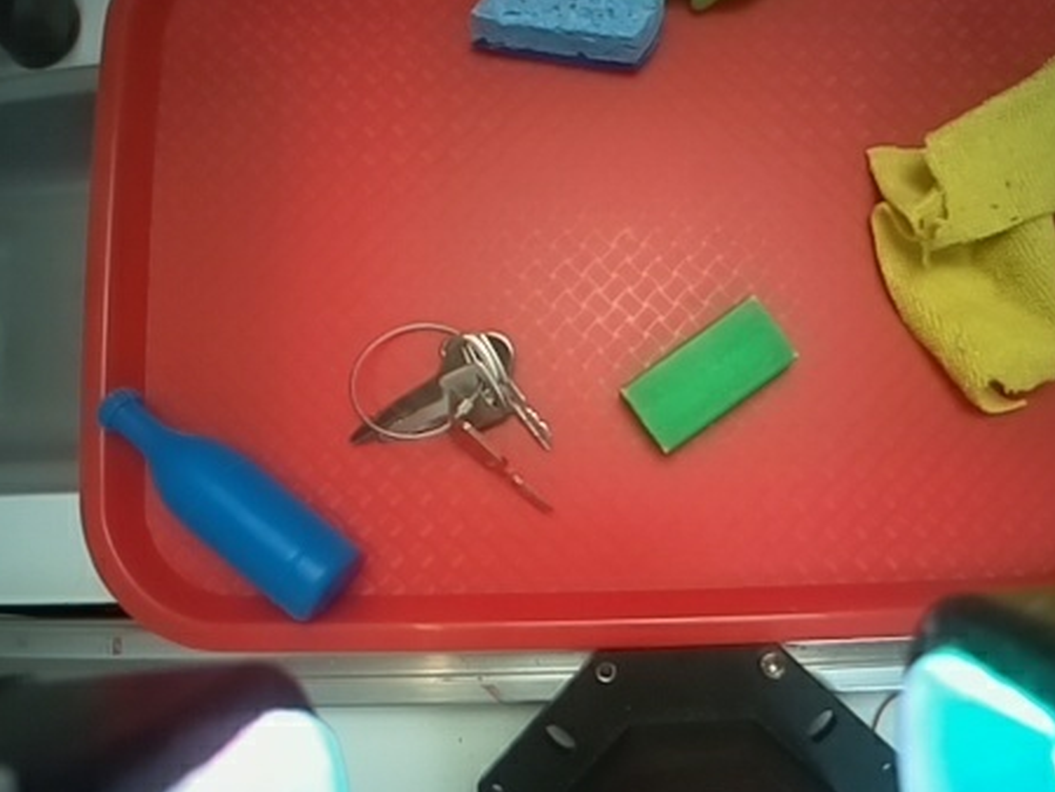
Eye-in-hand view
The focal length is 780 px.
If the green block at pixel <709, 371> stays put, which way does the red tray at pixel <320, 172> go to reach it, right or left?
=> right
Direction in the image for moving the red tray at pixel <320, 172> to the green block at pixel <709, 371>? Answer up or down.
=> down
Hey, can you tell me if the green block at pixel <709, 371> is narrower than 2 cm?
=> no
